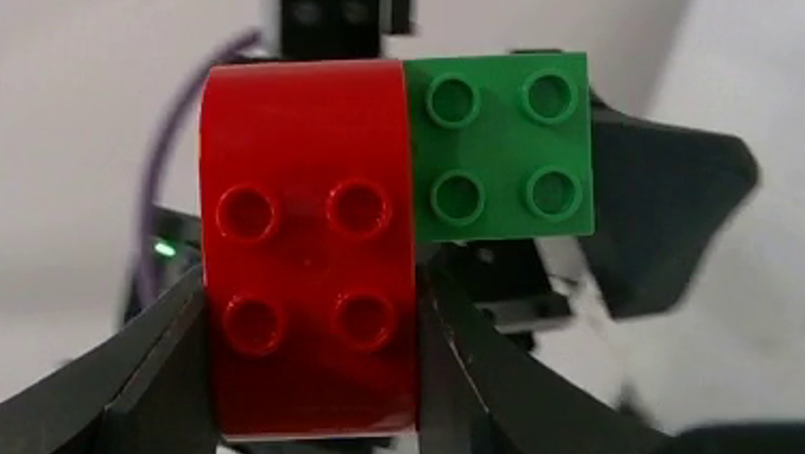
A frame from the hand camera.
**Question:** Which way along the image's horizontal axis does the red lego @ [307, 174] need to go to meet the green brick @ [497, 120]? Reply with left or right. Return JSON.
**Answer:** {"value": "right"}

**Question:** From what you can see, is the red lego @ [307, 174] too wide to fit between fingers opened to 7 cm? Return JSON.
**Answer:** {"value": false}

